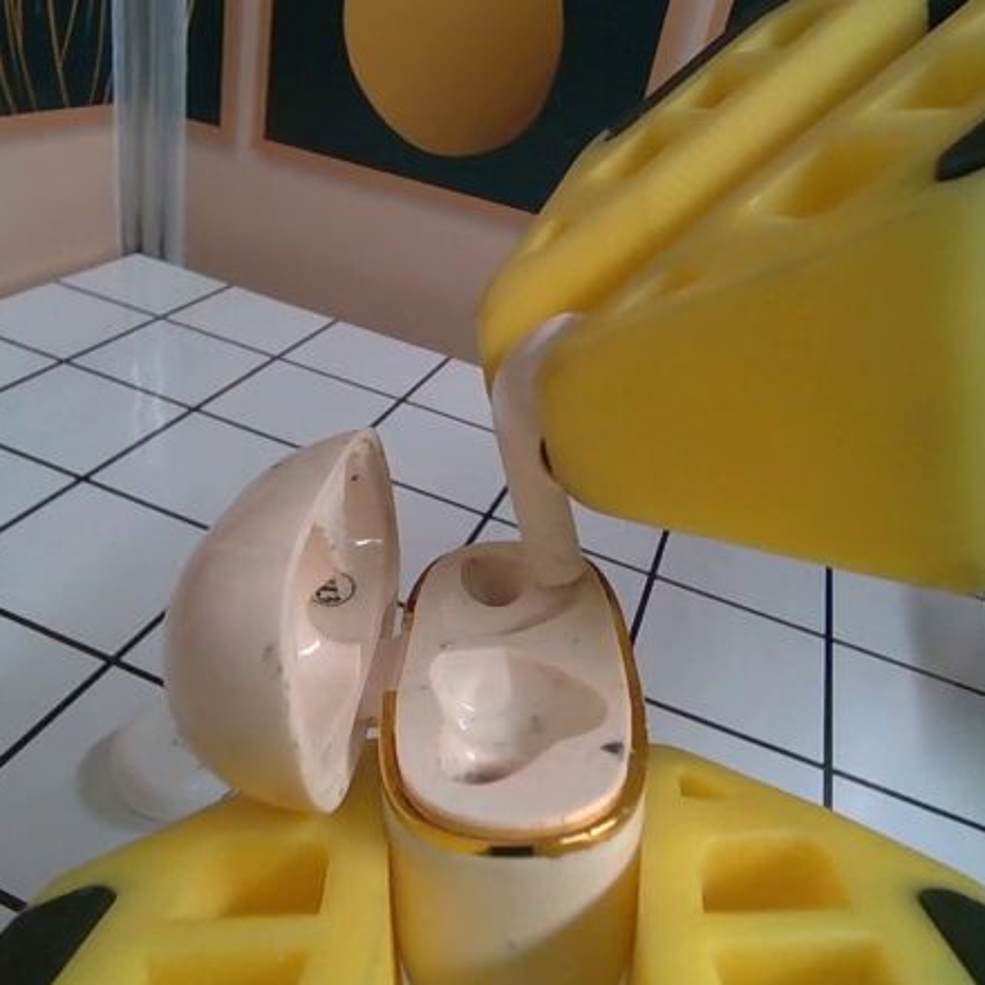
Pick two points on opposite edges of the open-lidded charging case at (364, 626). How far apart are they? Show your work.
True size ≈ 4.0 cm
Edge pixels: (176, 595), (635, 672)
Size in the image = √((635 - 176)² + (672 - 595)²) = 465 px
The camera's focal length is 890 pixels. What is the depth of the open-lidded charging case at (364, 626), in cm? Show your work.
Distance from the camera = focal length · true size / size in the image = 890 · 4.0 / 465 = 7.7 cm
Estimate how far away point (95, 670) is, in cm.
36.3
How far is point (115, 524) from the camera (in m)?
0.447
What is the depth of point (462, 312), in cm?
75.3
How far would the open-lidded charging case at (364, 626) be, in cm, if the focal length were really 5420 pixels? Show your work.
Distance from the camera = focal length · true size / size in the image = 5420 · 4.0 / 465 = 46.6 cm
